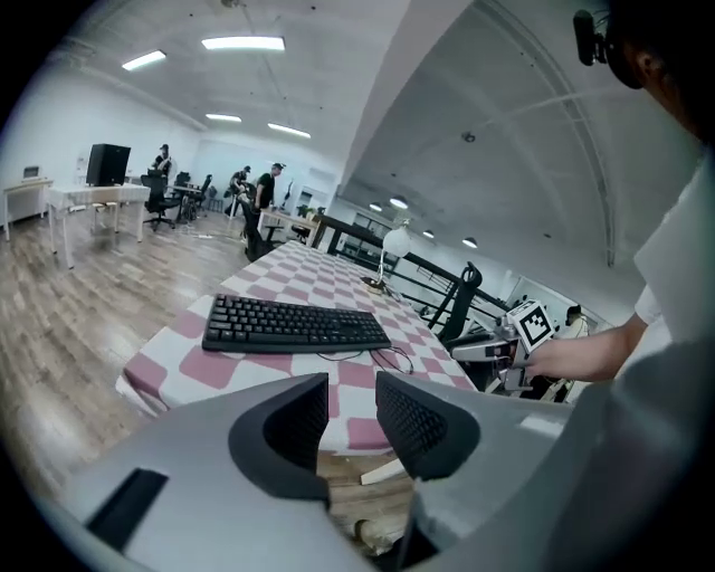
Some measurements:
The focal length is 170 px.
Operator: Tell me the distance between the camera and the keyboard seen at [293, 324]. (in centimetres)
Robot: about 34.7 cm
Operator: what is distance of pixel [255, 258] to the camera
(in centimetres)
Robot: about 161.7 cm
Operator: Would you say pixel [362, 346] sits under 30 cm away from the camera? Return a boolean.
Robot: false
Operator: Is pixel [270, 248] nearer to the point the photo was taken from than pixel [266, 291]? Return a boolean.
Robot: false
